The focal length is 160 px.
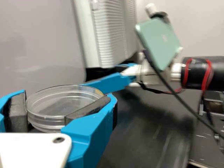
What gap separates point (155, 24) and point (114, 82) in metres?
0.127

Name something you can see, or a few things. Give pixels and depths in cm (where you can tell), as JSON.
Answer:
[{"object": "bench", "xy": [140, 139], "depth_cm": 22.7}, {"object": "dish", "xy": [45, 117]}]

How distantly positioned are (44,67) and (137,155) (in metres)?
0.245

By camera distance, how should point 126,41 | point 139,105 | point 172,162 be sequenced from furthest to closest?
point 126,41 → point 139,105 → point 172,162

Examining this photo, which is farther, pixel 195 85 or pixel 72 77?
pixel 72 77

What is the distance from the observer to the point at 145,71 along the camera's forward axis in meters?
0.286

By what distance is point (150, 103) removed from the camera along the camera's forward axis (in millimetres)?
327

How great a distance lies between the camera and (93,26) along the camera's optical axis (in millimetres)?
415

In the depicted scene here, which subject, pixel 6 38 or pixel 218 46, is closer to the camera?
pixel 6 38

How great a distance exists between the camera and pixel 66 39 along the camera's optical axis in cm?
37.7

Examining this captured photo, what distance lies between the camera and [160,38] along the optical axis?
9.57 inches

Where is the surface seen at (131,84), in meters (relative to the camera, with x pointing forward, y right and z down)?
(0.316, 0.042, 0.004)

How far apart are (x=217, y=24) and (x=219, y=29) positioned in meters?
0.022

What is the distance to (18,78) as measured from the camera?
281 mm

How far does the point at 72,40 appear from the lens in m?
0.395

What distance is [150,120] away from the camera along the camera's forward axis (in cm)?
27.1

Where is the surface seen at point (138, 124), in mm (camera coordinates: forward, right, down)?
(262, 46, 69)

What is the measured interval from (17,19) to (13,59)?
6.7cm
